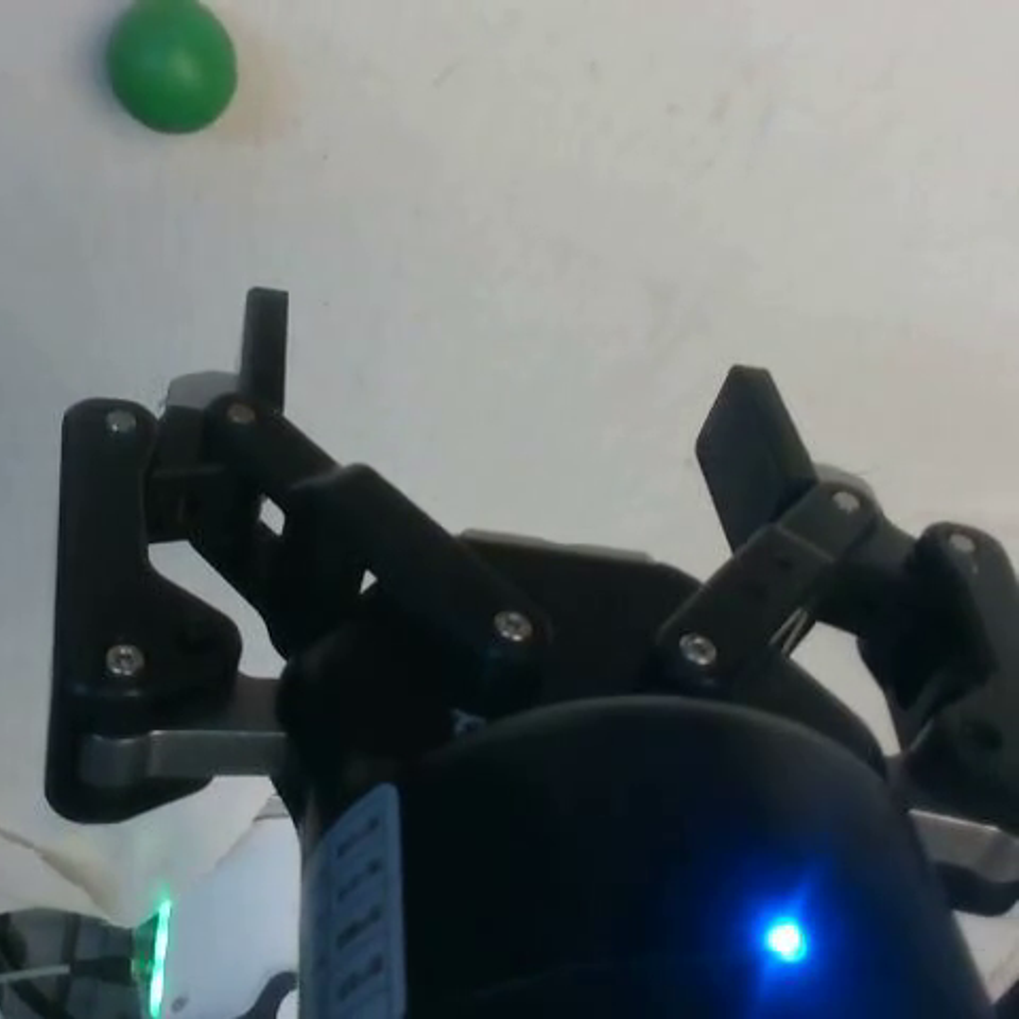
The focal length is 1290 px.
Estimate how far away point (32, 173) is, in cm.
48.2
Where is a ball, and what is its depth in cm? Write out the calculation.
Position in the image: (173, 62)
Endpoints: (105, 66), (236, 66)
Span in pixels = 236 - 105 = 131 px
Physical span: about 4.3 cm
Distance from the camera = focal length * physical span / span in pixels = 1290 * 4.3 / 131 = 42.3 cm
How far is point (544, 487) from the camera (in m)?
0.573
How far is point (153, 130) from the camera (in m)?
0.472
